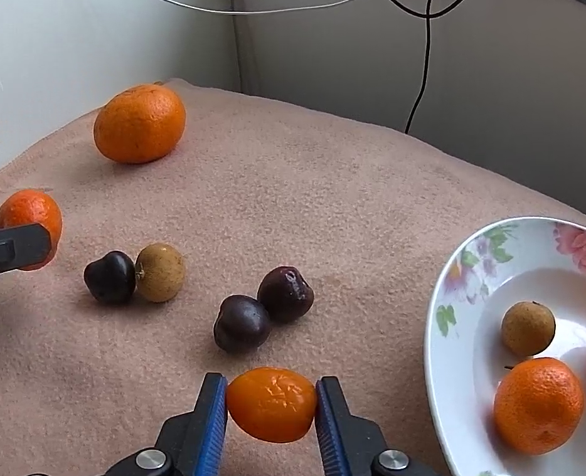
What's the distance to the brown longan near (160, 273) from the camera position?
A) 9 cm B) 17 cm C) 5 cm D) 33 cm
B)
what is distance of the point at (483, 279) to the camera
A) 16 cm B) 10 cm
A)
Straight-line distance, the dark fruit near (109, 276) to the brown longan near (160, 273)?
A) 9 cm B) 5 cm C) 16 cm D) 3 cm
D)
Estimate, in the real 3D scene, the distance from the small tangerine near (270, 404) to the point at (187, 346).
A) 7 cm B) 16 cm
A)
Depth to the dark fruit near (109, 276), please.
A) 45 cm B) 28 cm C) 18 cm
C)
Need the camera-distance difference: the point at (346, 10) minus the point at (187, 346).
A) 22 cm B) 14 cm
A)
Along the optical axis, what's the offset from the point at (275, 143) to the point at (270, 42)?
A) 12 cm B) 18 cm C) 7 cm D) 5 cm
B)
